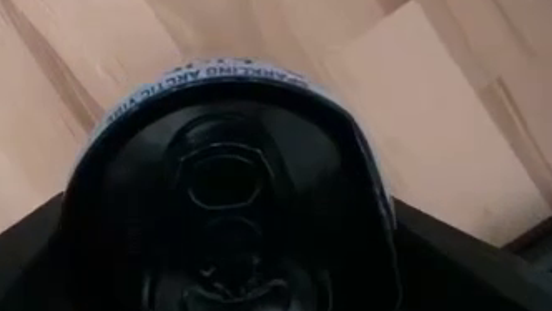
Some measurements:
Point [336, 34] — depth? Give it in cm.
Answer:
Maybe 23.7 cm.
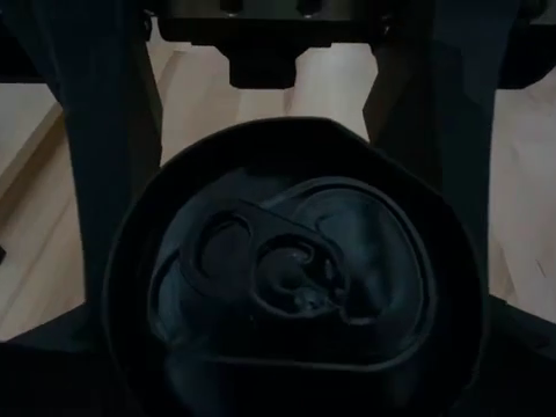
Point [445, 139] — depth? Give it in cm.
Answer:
Maybe 7.3 cm.
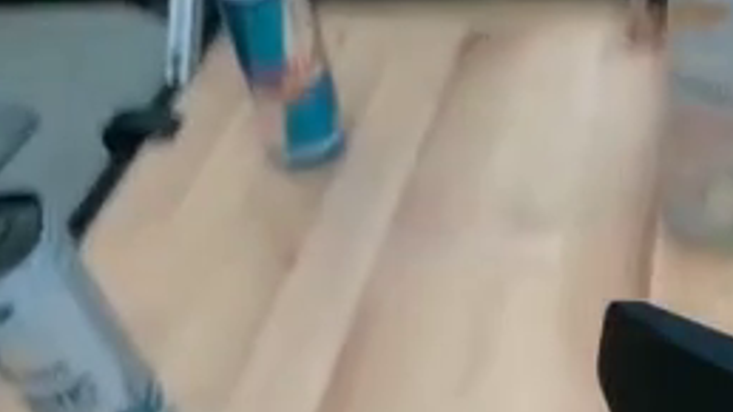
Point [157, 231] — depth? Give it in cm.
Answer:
Maybe 56.9 cm.
